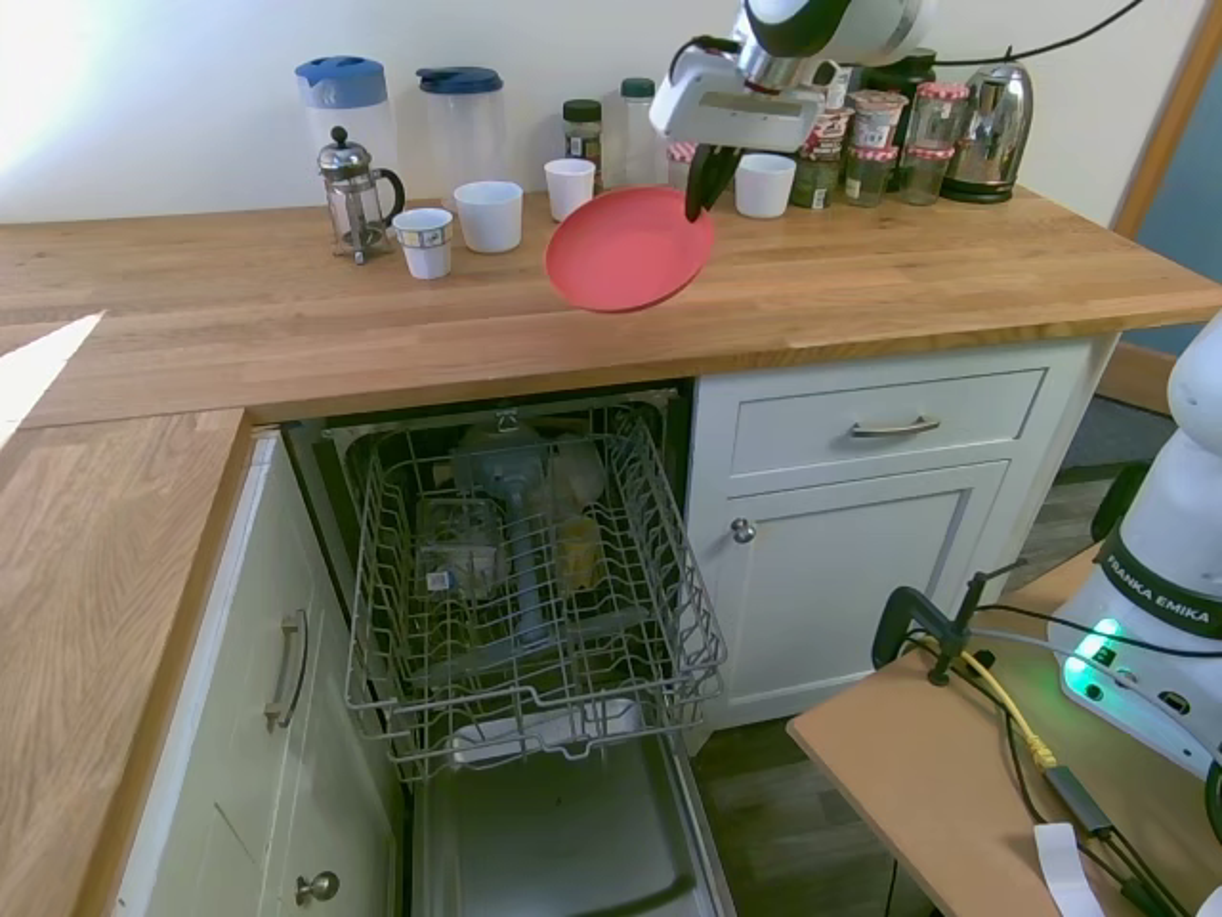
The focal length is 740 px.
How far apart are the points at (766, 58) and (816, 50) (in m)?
0.047
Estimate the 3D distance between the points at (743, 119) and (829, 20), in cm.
21.2
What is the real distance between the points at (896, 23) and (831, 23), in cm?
8.6
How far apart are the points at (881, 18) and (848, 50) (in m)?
0.031
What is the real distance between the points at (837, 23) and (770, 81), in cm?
16.1
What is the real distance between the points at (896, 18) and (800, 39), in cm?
9.4
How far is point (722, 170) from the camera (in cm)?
80.3
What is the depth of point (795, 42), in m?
0.562
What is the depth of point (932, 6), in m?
0.607
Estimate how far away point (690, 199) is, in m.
0.829
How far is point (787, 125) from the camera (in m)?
0.787
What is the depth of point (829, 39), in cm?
55.6
